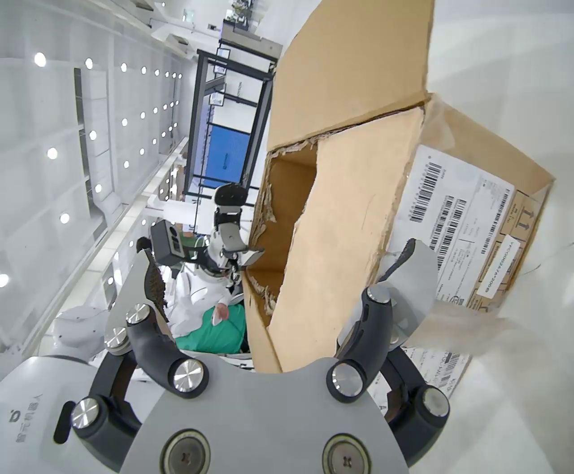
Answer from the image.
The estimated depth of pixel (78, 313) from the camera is 21.0 inches.
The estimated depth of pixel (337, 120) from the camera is 6.4 inches.
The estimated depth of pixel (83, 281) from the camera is 162.7 inches.
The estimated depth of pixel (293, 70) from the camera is 9.9 inches.
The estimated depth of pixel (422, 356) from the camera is 7.1 inches.
